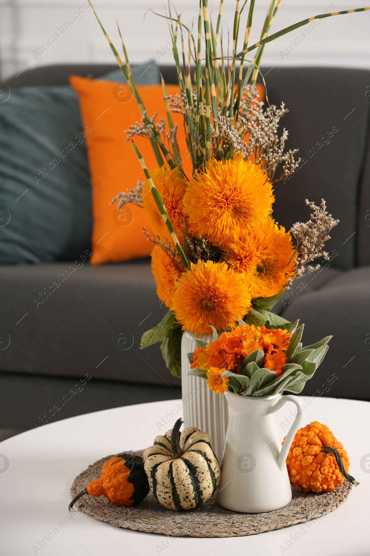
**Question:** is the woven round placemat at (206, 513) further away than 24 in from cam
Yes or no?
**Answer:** Yes

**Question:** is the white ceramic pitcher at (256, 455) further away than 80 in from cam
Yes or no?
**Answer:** No

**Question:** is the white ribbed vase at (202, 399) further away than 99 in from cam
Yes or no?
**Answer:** No

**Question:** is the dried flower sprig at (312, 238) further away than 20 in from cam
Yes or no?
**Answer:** Yes

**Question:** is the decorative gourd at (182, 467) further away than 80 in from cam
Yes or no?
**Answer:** No

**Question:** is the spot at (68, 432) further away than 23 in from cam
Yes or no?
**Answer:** Yes

